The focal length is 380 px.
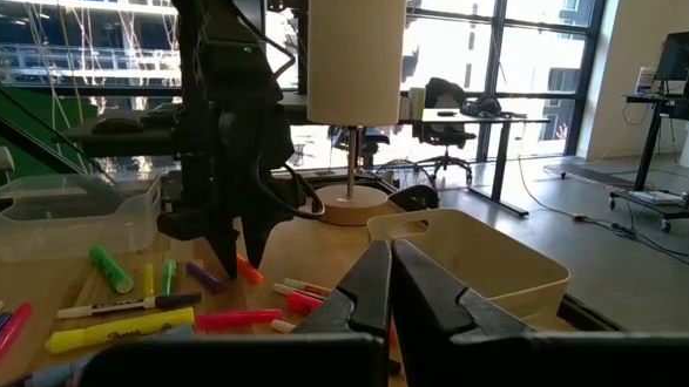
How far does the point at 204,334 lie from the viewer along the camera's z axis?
1.247 ft

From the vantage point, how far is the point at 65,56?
2964mm

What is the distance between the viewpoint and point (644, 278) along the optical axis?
2.086 metres

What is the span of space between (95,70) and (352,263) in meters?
3.368

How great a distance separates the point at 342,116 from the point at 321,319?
0.557 m

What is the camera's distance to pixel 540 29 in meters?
3.895

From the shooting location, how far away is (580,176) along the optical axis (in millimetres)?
3795

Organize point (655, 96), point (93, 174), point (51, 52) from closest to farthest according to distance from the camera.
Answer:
1. point (93, 174)
2. point (655, 96)
3. point (51, 52)

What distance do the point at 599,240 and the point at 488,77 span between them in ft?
6.659

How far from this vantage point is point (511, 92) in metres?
4.013

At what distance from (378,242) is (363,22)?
0.523 m

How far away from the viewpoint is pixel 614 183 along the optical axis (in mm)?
3512

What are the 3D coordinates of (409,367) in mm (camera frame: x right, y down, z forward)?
(14, 38, 82)

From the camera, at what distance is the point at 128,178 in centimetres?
66.1

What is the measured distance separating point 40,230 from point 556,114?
15.710 ft

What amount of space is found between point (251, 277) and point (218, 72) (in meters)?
0.241

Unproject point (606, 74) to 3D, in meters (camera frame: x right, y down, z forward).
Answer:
(2.870, -1.306, 4.023)

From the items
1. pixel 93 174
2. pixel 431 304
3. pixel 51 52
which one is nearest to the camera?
pixel 431 304

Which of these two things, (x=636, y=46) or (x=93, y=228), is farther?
(x=636, y=46)

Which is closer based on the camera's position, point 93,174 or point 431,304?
point 431,304

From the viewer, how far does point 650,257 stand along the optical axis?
2335 mm

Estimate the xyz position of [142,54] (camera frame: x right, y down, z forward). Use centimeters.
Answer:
(-162.0, -111.6, 307.5)

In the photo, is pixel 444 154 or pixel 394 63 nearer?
pixel 394 63
